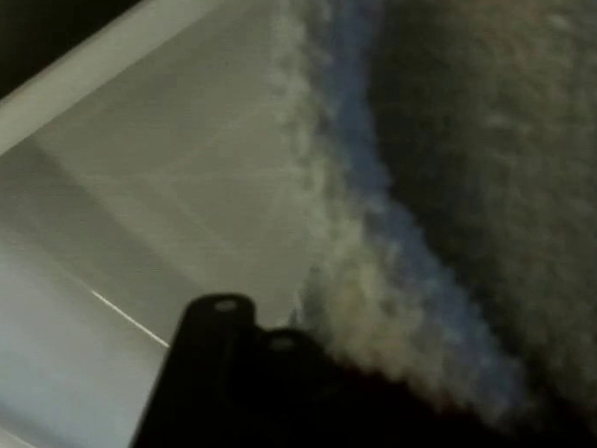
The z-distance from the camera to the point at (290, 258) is 0.43 m.
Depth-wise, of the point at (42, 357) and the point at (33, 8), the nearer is the point at (33, 8).
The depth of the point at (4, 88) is 0.34 m.
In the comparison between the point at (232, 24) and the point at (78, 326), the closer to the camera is the point at (232, 24).
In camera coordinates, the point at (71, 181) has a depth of 0.38 m.
